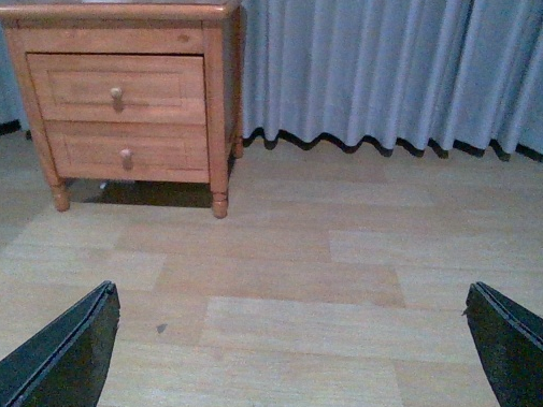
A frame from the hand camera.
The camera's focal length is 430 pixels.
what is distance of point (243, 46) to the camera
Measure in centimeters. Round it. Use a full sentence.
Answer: From the viewpoint of this photo, point (243, 46) is 117 cm away.
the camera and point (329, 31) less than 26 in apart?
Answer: nope
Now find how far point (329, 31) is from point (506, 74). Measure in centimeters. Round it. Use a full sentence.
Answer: A string stretched from point (506, 74) to point (329, 31) would measure 50 cm.
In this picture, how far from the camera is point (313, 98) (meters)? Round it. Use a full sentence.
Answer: The camera is separated from point (313, 98) by 1.26 m.
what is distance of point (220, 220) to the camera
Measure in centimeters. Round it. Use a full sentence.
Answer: The distance between the lens and point (220, 220) is 110 cm.
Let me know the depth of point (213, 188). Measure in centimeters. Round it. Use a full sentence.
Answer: The z-distance from the camera to point (213, 188) is 99 cm.
